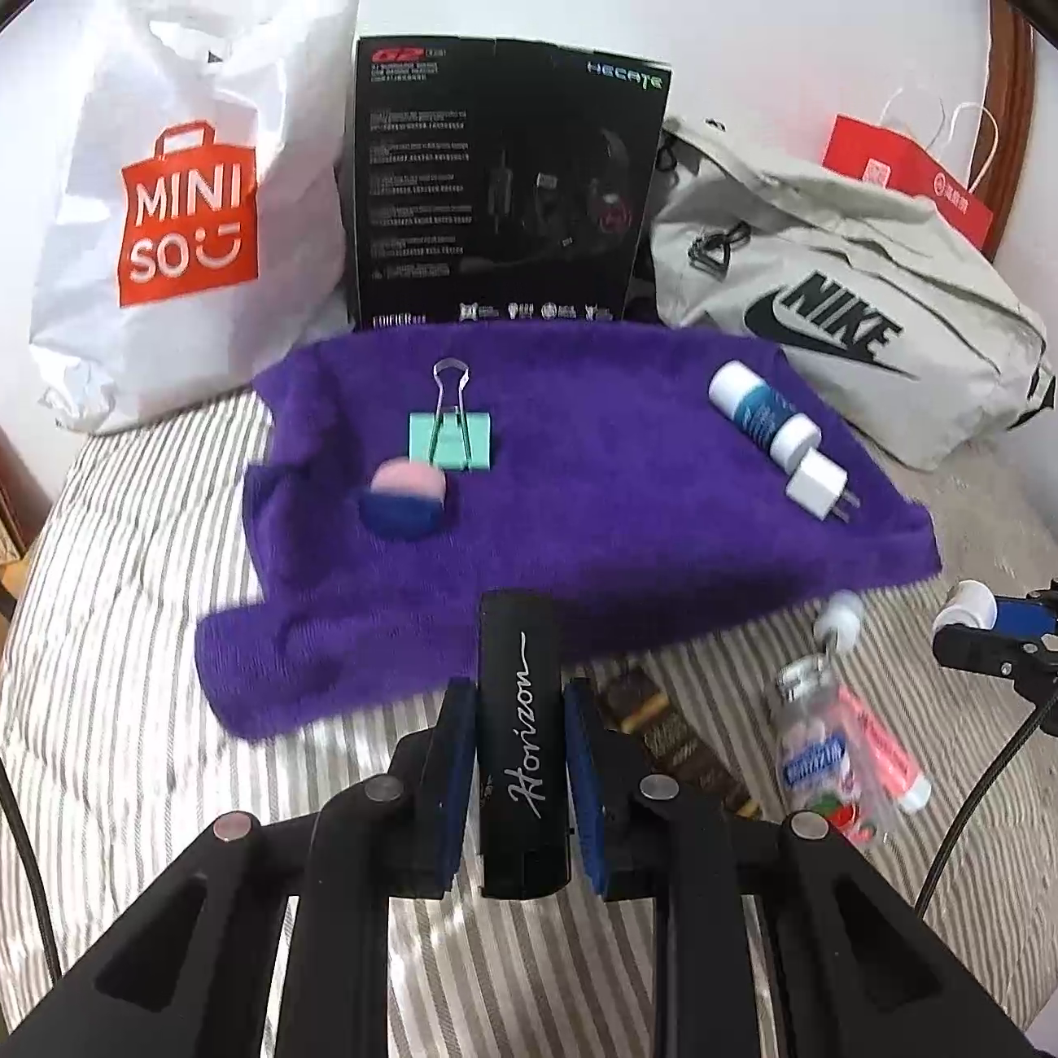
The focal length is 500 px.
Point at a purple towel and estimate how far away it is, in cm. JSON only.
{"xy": [627, 501], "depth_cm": 24.8}
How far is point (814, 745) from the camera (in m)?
0.152
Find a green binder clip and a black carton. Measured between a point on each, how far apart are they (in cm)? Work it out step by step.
Green binder clip: at (451, 439), depth ≈ 24.5 cm
Black carton: at (500, 159), depth ≈ 24.8 cm
Difference across the image ≈ 20.3 cm
Depth difference = 24.8 - 24.5 = 0.3 cm
Straight-line distance = sqrt(difference across the image^2 + depth difference^2) = sqrt(20.3^2 + 0.3^2) = 20.3 cm
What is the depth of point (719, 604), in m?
0.191
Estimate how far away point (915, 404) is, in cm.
28.0
